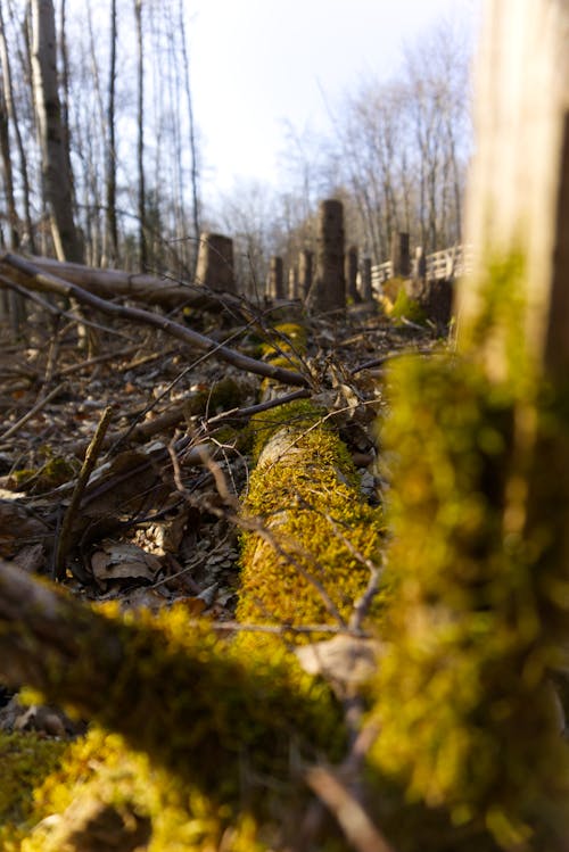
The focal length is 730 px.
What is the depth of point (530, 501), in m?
0.573
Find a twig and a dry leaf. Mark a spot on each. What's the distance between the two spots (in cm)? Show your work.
Twig: at (79, 491), depth ~ 105.4 cm
Dry leaf: at (123, 563), depth ~ 108.3 cm
Offset across the image ~ 12.3 cm
Depth offset = 108.3 - 105.4 = 2.9 cm
Straight-line distance = sqrt(offset across the image**2 + depth offset**2) = sqrt(12.3**2 + 2.9**2) = 12.6 cm
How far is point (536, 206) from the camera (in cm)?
56.2
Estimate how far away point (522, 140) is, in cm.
56.6
